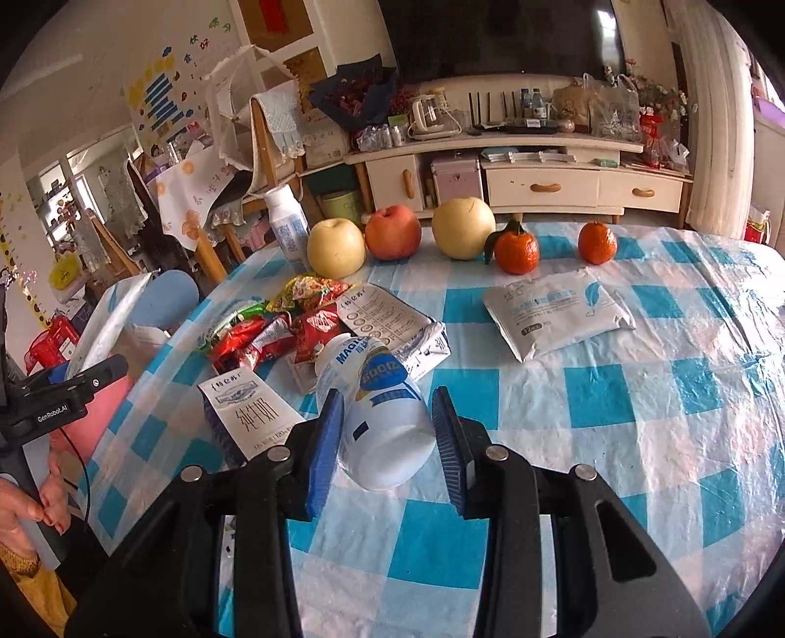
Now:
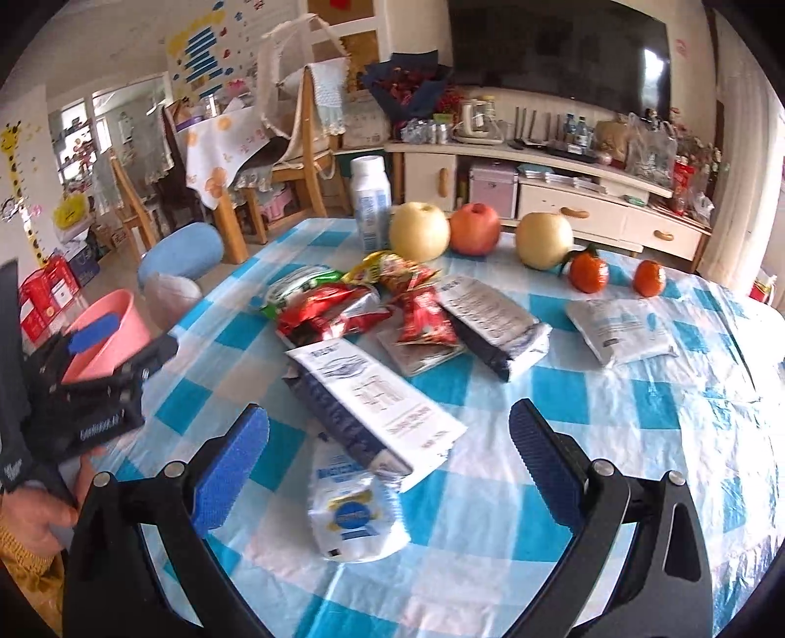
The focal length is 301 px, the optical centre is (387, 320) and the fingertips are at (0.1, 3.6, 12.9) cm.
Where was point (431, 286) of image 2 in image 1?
[334, 303]
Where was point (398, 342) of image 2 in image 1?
[296, 363]
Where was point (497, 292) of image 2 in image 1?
[394, 296]
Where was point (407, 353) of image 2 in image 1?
[307, 372]
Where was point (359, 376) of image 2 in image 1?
[247, 400]
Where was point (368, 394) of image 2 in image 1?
[247, 415]
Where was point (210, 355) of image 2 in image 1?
[168, 393]
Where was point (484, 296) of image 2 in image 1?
[383, 303]
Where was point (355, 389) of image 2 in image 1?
[238, 412]
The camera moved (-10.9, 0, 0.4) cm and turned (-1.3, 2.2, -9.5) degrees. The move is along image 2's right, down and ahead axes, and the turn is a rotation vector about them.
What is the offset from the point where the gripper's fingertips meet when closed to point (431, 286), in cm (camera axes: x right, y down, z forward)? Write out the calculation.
Same point in image 1: (334, 303)
Lens distortion: small
Without the rotation = (334, 303) rotated by (1.3, -2.2, 9.5) degrees = (326, 286)
Shift in x = 326 - 431 = -105 px
Pixels from centre = 326 - 387 = -61 px
Depth = (focal length * move right - pixels from centre * move ahead) / shift = (301 * (-10.9) - (-61) * 0.4) / (-105) = (-3280.9 - (-24.4)) / (-105) = -3256.5 / (-105) = 31.0 cm
Right of the camera = (x - centre x) * depth / focal length = (431 - 387) * 31.0 / 301 = 4.5 cm
Down from the camera = (y - centre y) * depth / focal length = (286 - 320) * 31.0 / 301 = -3.5 cm
Offset = (right, down, depth) - fingertips = (4.5, -3.5, 31.0) - (0.1, 3.6, 12.9) = (4.4, -7.1, 18.1) cm
Would the fingertips close on that exact spot? no
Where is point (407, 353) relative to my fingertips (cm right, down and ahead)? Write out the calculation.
Same point in image 1: (307, 372)
Lens distortion: small
Without the rotation = (307, 372) rotated by (1.3, -2.2, 9.5) degrees = (288, 351)
Shift in x = 288 - 407 = -119 px
Pixels from centre = 288 - 387 = -99 px
Depth = (focal length * move right - pixels from centre * move ahead) / shift = (301 * (-10.9) - (-99) * 0.4) / (-119) = (-3280.9 - (-39.6)) / (-119) = -3241.3 / (-119) = 27.2 cm
Right of the camera = (x - centre x) * depth / focal length = (407 - 387) * 27.2 / 301 = 1.8 cm
Down from the camera = (y - centre y) * depth / focal length = (353 - 320) * 27.2 / 301 = 3.0 cm
Offset = (right, down, depth) - fingertips = (1.8, 3.0, 27.2) - (0.1, 3.6, 12.9) = (1.7, -0.6, 14.3) cm
Would the fingertips close on that exact spot? no
